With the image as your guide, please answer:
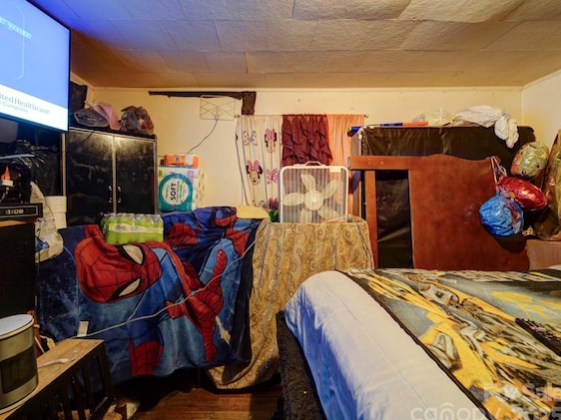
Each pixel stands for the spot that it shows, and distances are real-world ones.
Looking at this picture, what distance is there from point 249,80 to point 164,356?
8.19ft

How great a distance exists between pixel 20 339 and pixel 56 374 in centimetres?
23

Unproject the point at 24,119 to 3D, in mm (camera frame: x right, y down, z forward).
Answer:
(-1442, -511, 1278)

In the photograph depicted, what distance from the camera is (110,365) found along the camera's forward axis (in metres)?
1.44

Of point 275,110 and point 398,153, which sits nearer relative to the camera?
point 398,153

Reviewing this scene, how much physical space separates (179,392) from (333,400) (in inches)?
64.5

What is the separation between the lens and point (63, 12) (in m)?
1.45

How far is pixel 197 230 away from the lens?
73.4 inches

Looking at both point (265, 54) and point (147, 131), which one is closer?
point (265, 54)

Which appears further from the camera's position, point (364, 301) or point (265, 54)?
point (265, 54)

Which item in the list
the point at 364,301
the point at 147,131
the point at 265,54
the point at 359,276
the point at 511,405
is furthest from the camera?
the point at 147,131

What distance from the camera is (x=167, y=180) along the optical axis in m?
2.29

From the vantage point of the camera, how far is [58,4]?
4.54 ft

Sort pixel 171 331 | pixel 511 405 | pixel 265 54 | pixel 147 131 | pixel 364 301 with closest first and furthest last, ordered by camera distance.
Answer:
pixel 511 405
pixel 364 301
pixel 171 331
pixel 265 54
pixel 147 131

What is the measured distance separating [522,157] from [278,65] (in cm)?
226

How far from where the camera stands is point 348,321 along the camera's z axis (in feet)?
2.68

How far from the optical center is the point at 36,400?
82 cm

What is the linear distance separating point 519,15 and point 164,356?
319 centimetres

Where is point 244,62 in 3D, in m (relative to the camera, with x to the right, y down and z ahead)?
(-0.33, -1.31, 2.11)

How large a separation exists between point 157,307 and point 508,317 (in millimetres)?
1754

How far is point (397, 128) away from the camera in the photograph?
2.26m

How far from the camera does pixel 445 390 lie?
1.75ft

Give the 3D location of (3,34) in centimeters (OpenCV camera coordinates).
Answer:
(-146, -92, 118)
